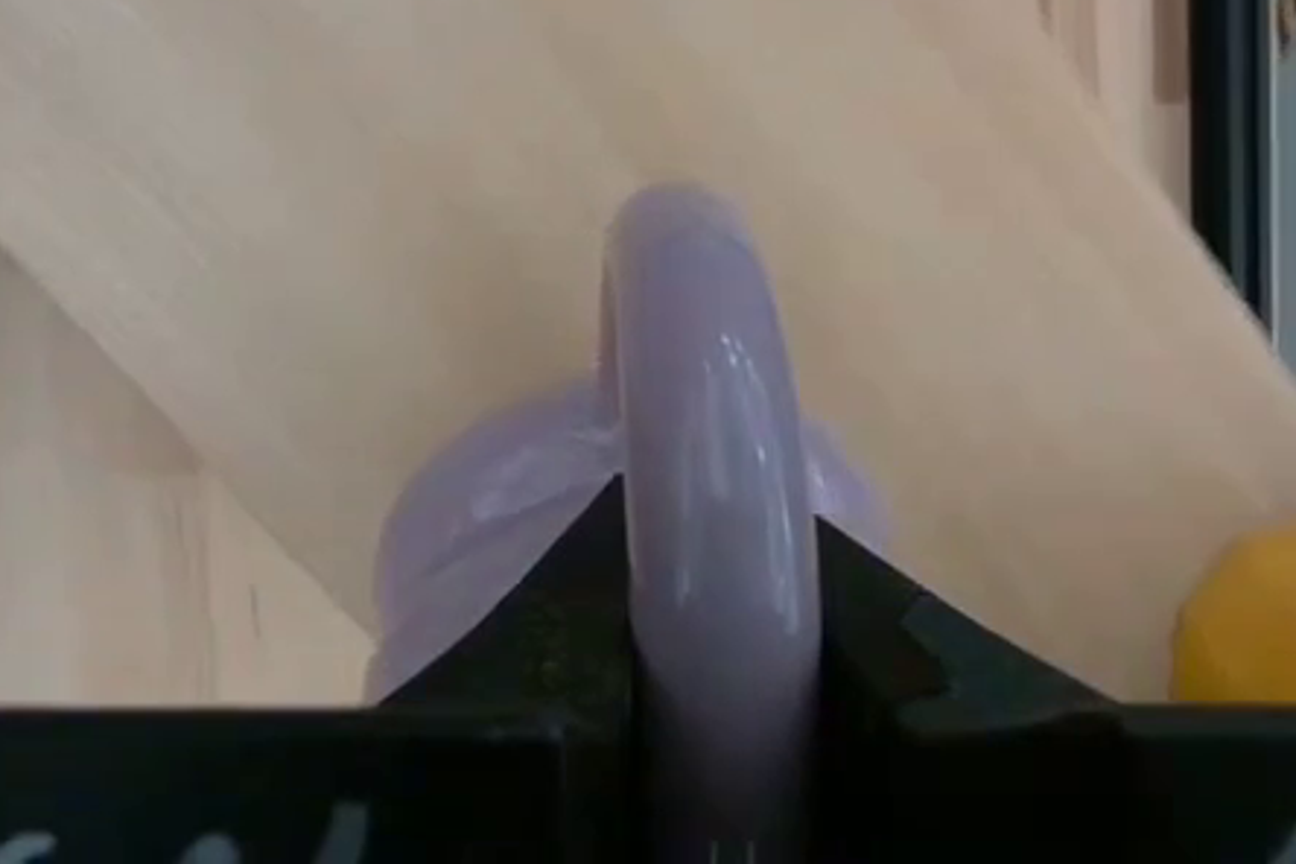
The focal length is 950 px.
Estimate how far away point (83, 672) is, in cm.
32.1
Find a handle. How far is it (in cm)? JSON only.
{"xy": [693, 354], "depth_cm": 7.6}
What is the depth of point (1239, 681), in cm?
20.4
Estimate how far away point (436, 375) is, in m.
0.20
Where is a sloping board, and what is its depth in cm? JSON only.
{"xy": [293, 59], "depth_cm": 18.8}
